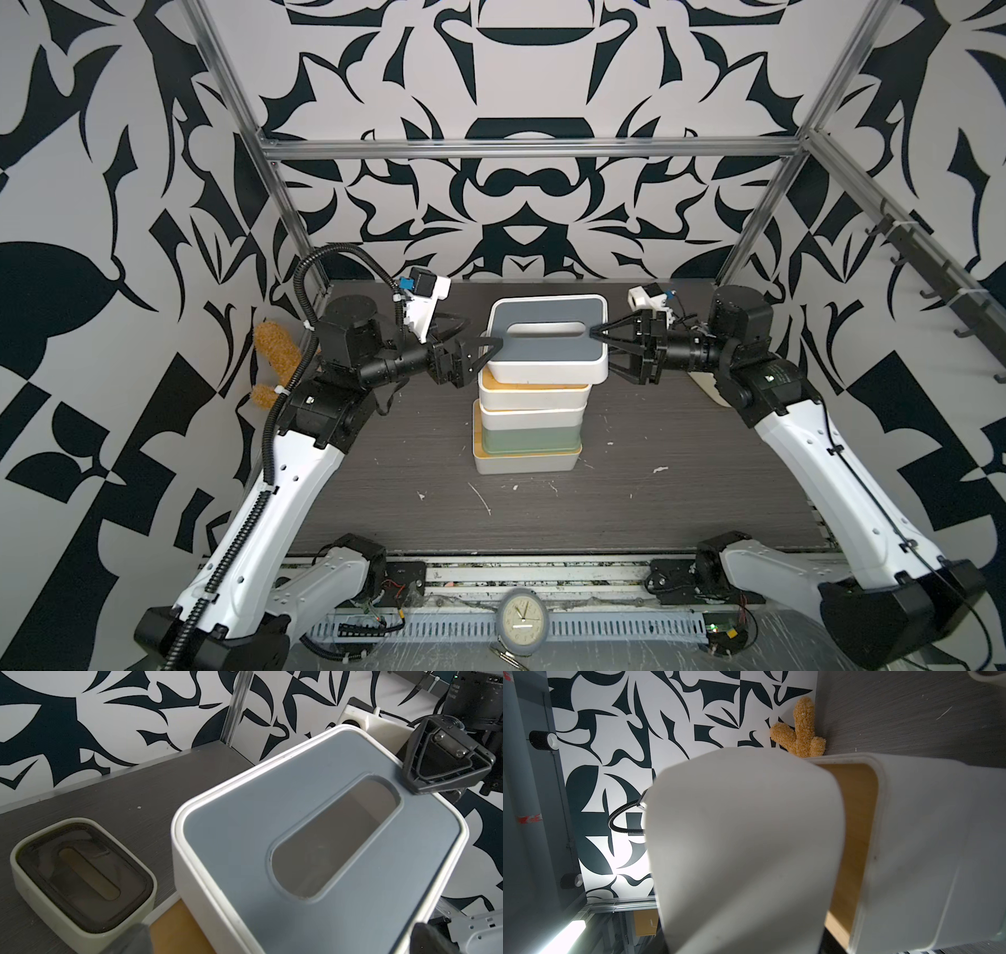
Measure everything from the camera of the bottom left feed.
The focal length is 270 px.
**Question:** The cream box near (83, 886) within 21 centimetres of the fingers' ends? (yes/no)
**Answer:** No.

